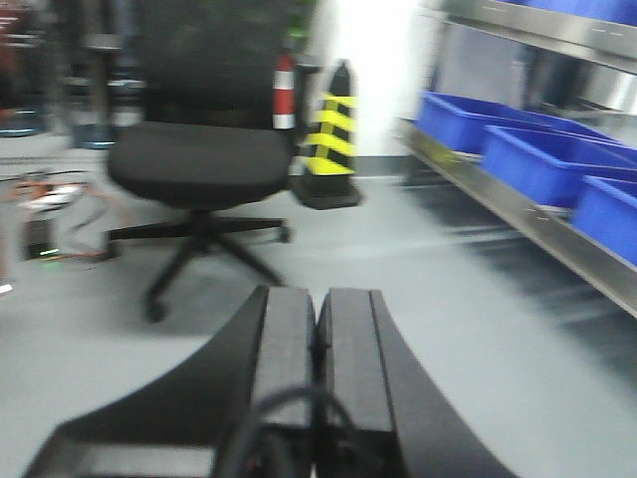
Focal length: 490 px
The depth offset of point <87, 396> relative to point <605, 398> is -0.6 feet.
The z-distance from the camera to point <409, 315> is 5.5 feet.
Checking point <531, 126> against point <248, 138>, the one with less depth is point <248, 138>.
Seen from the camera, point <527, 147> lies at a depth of 5.4 feet.
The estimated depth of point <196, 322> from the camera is 5.0 feet.
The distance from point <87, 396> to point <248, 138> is 2.9 feet.
